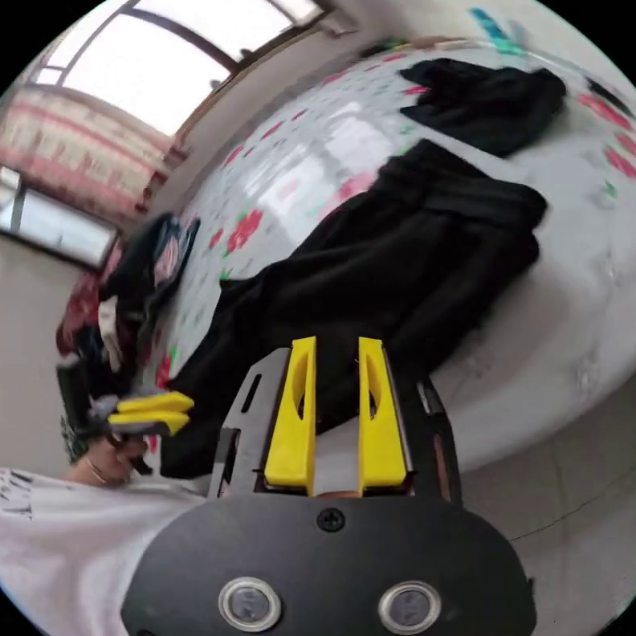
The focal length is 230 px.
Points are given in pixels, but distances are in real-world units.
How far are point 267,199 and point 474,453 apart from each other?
684mm

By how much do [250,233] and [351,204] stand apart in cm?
35.2

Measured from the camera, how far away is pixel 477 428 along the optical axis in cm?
16.2

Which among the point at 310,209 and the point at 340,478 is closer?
the point at 340,478

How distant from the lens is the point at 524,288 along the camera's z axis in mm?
174

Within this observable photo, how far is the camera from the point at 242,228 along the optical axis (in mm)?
602

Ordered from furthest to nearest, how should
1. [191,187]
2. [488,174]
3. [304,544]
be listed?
1. [191,187]
2. [488,174]
3. [304,544]

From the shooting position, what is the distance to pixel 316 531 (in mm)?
37

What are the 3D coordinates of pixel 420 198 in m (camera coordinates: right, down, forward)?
(0.122, -0.148, 0.240)

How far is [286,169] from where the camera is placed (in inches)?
23.40

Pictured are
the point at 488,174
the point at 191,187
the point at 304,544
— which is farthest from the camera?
the point at 191,187

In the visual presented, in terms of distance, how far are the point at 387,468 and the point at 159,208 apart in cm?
233.0

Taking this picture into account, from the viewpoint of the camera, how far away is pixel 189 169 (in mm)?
1456

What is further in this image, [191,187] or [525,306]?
[191,187]

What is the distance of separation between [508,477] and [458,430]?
0.234 feet

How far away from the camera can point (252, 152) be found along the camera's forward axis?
944 millimetres

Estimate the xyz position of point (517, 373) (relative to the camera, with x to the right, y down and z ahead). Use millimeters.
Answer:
(187, 46, 156)

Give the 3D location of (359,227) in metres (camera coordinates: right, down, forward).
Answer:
(0.053, -0.120, 0.286)

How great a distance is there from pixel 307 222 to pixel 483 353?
37.5 centimetres

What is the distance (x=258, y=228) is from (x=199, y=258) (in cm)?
35.9

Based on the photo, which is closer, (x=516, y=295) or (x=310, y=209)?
(x=516, y=295)

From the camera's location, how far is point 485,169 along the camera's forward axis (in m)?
0.23

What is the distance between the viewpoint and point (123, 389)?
3.285ft
